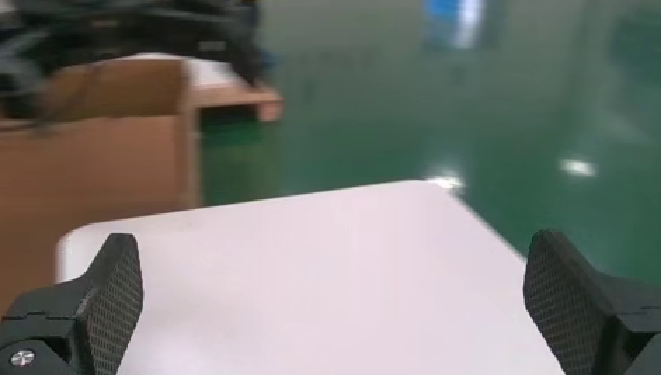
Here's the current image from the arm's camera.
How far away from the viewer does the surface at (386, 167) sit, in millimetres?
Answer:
Its depth is about 2725 mm.
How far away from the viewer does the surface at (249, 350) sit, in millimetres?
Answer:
Its depth is about 652 mm.
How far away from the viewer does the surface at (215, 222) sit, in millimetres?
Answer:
Its depth is about 871 mm.
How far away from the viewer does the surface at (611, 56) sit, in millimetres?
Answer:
Its depth is about 4021 mm.
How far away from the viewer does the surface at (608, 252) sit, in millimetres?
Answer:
Its depth is about 2257 mm.
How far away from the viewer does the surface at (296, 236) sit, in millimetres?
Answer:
Its depth is about 838 mm.
